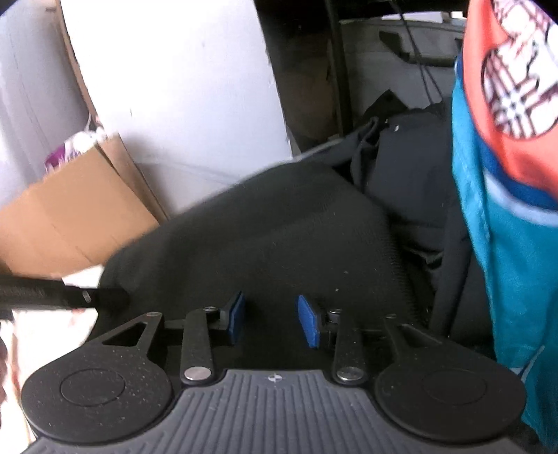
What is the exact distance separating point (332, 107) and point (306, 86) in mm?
73

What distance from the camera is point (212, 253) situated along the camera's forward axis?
195 millimetres

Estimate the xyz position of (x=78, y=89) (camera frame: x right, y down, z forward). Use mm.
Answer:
(-550, -406, 470)

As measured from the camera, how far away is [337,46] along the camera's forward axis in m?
0.328

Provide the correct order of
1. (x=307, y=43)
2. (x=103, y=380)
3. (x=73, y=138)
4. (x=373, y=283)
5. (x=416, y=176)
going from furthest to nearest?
(x=307, y=43)
(x=73, y=138)
(x=416, y=176)
(x=373, y=283)
(x=103, y=380)

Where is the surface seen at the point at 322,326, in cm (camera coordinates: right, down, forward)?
(1.7, 3.3, 9.2)

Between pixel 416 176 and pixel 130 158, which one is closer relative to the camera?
pixel 416 176

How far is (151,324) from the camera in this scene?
7.9cm

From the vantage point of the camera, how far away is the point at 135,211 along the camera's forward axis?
323 mm

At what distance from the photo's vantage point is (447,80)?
0.325 metres

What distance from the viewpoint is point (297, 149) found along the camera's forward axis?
0.336m

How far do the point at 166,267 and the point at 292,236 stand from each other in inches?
3.94

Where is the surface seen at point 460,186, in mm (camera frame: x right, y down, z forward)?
(91, -25, 105)

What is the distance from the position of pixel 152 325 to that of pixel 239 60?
0.286 metres

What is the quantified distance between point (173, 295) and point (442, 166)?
21.9cm

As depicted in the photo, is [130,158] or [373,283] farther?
[130,158]

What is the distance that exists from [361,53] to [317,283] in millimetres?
439

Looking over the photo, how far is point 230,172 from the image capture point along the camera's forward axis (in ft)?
1.086

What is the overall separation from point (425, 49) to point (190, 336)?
0.517 metres

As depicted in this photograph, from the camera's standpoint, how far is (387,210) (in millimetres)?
239

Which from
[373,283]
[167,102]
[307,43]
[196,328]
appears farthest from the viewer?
[307,43]

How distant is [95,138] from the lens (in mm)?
321

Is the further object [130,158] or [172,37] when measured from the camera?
[130,158]
